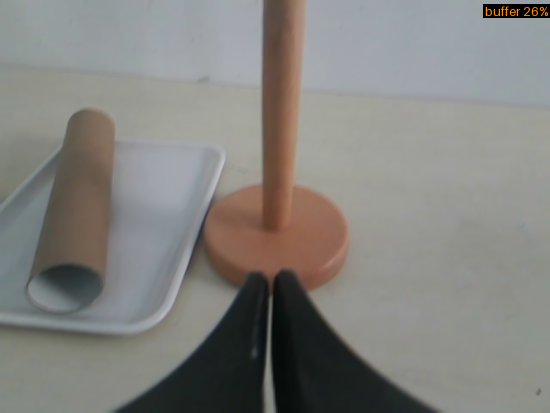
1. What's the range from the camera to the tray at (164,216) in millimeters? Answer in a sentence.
Its depth is about 416mm.
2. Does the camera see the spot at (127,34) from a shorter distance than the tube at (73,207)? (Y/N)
N
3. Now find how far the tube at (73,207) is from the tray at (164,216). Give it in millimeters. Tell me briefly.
87mm
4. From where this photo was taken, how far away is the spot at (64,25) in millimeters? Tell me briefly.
Around 685mm.
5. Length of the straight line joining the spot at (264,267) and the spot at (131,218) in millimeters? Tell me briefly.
Around 155mm, point to point.
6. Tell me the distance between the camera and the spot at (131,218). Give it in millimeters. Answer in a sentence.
The camera is 412mm from the spot at (131,218).
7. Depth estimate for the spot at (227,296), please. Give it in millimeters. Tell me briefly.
Somewhere near 336mm.
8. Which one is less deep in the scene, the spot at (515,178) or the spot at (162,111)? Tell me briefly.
The spot at (515,178), I think.
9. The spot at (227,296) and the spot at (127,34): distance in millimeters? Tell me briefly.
Just about 514mm.
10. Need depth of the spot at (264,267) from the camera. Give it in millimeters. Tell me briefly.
335mm from the camera.
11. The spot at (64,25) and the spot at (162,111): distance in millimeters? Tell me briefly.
About 237mm.
